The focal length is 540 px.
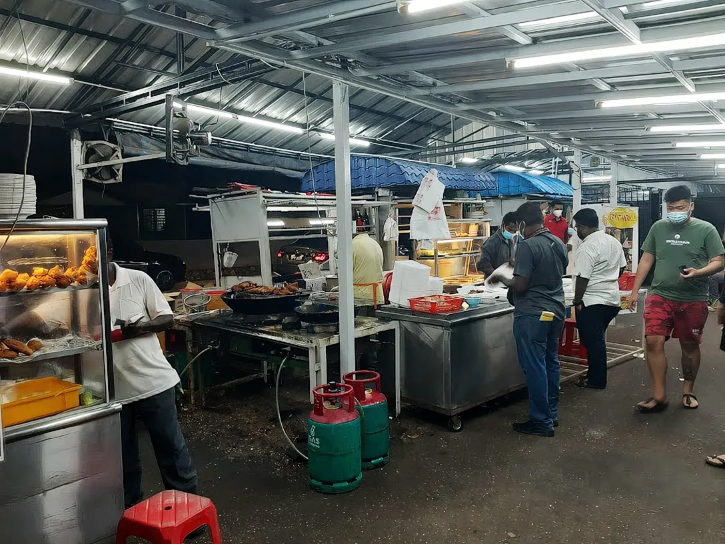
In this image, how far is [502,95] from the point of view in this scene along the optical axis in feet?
15.4

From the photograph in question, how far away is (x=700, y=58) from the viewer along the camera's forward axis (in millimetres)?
3631

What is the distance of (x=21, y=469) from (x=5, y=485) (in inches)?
3.4

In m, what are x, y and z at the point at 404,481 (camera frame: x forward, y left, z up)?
(3.68, -0.28, -1.43)

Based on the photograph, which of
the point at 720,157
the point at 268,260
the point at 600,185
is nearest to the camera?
the point at 268,260

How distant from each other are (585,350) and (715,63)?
3.65 m

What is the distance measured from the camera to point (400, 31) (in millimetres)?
3133

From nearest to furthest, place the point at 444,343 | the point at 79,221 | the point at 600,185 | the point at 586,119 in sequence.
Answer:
the point at 79,221 → the point at 444,343 → the point at 586,119 → the point at 600,185

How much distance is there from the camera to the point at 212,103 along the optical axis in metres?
8.91

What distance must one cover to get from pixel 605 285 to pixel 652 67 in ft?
7.52

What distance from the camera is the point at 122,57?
745 cm

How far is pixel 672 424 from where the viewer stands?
4582 mm

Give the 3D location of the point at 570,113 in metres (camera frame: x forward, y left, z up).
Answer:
(5.23, -2.02, 1.54)

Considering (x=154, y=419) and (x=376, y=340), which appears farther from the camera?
(x=376, y=340)

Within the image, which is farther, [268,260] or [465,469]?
[268,260]

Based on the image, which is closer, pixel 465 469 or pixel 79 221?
pixel 79 221

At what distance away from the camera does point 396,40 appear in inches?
123

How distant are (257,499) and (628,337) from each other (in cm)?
682

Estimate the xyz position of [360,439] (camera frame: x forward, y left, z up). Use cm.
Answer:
(362, 2, -112)

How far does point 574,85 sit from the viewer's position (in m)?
4.24

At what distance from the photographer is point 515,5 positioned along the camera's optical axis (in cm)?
277

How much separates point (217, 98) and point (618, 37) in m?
6.95

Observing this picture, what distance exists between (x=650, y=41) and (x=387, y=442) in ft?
10.1
